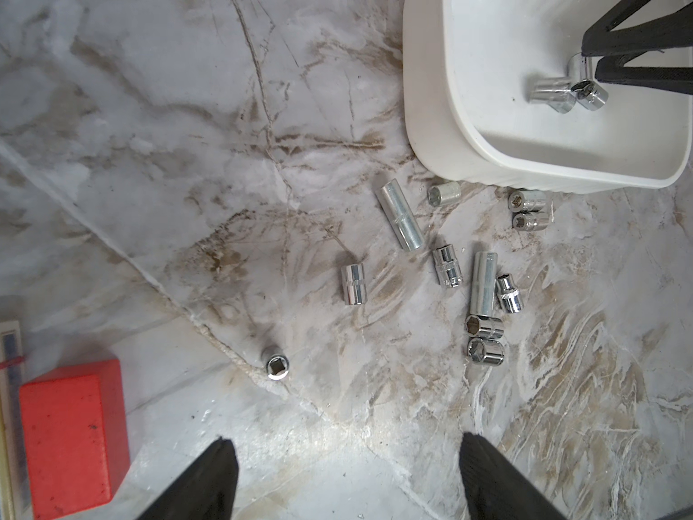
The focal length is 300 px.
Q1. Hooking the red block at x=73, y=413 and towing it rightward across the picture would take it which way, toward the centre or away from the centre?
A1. toward the centre

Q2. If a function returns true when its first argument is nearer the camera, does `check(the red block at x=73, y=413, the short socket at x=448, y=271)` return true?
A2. yes

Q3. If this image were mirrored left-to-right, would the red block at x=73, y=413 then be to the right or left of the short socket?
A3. right

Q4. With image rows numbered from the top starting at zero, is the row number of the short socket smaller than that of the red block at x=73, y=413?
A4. yes

